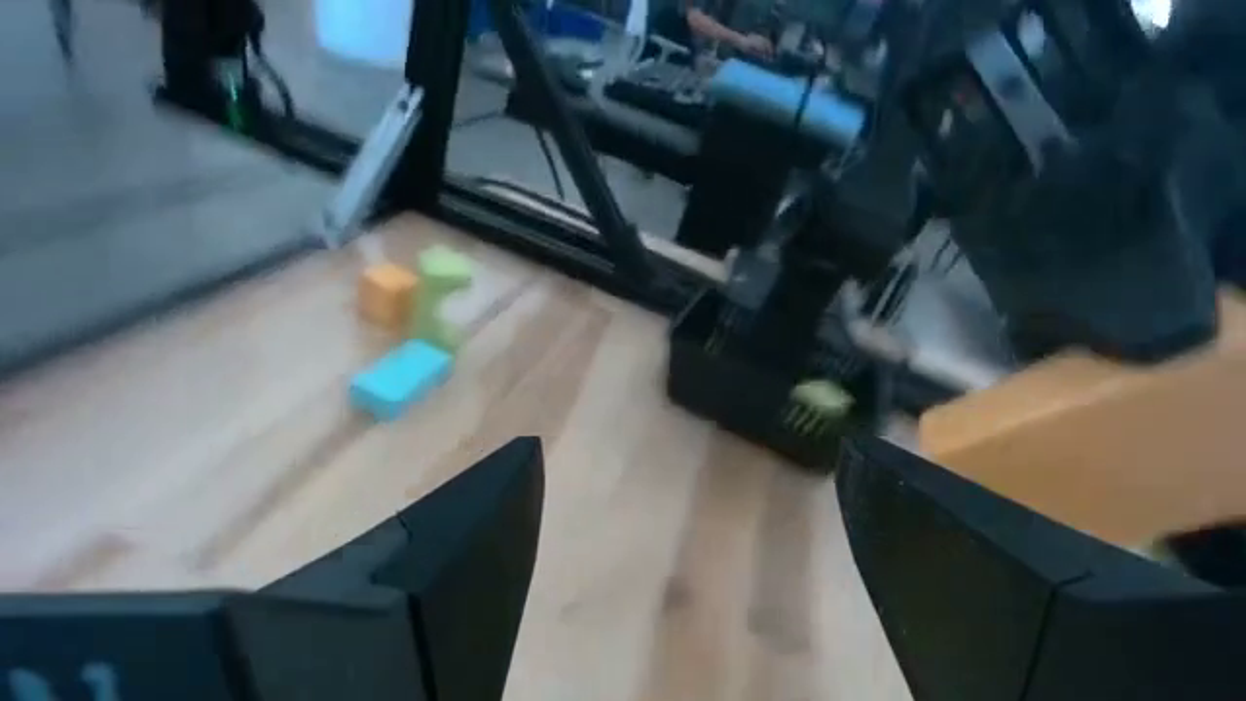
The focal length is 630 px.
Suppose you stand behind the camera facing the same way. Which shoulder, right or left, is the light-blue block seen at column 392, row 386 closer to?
Left.

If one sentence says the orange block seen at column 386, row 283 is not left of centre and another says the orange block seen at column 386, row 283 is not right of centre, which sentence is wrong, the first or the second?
The first.

